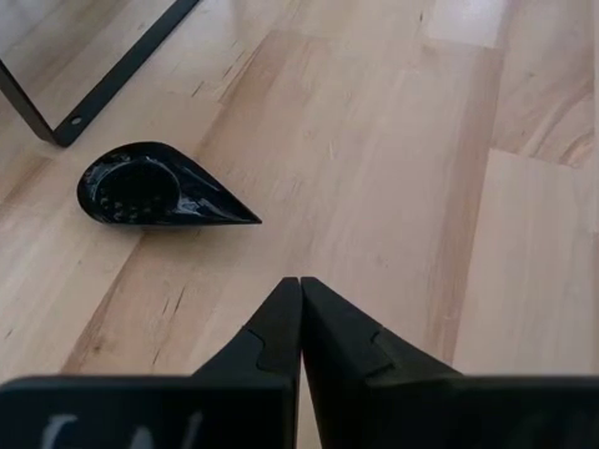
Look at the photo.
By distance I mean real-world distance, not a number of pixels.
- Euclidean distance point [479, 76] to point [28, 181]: 25 cm.
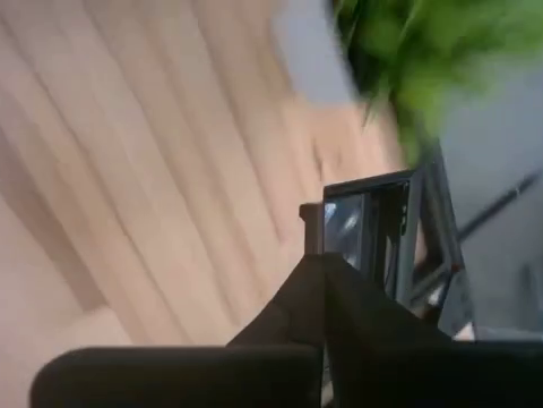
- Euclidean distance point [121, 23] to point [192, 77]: 5 cm.
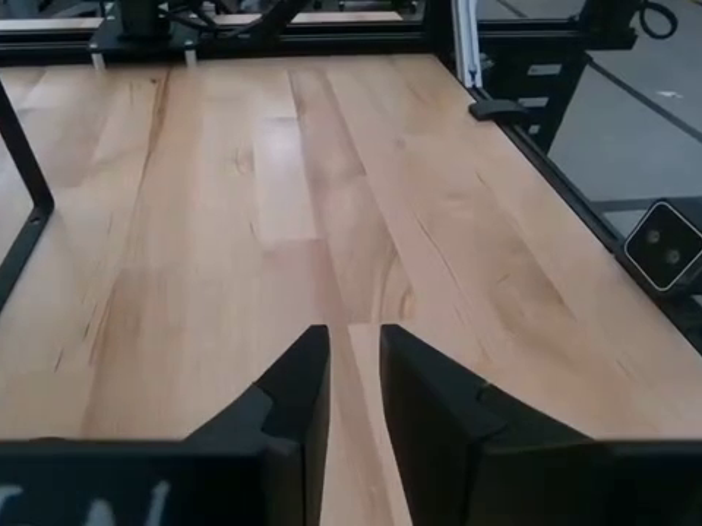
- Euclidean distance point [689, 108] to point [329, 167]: 293 cm.
